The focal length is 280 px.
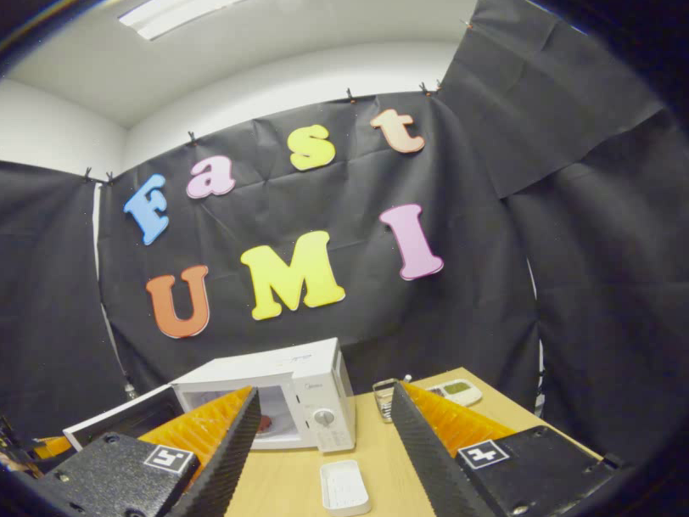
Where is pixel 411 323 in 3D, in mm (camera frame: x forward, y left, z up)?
(911, -241, -251)

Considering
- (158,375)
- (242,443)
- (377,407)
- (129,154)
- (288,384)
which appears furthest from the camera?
(129,154)

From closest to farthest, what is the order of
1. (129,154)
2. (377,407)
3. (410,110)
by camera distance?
1. (377,407)
2. (410,110)
3. (129,154)

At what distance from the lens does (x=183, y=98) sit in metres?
1.399

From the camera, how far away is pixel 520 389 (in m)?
0.816

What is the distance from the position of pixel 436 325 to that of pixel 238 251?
2.624ft

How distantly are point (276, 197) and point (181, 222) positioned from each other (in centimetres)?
42.9

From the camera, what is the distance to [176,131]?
4.312ft

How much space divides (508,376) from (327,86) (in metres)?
1.803

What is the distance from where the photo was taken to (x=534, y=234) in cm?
78.7

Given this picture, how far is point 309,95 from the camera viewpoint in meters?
1.235

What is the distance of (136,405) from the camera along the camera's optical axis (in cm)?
35.6

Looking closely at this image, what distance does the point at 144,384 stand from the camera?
774 millimetres

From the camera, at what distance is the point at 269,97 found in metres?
1.257

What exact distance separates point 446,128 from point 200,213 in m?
1.147

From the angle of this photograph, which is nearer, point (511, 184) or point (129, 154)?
point (511, 184)

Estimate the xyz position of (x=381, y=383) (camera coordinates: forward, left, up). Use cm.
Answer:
(71.0, -11.7, -40.6)

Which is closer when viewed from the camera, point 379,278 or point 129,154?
point 379,278

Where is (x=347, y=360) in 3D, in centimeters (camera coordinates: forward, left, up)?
(89.9, -1.7, -40.5)

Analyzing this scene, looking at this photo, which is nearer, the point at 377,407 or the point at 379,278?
the point at 377,407

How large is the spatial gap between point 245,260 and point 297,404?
67.3 cm

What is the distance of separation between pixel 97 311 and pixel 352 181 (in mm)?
1246

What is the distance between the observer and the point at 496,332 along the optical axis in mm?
865
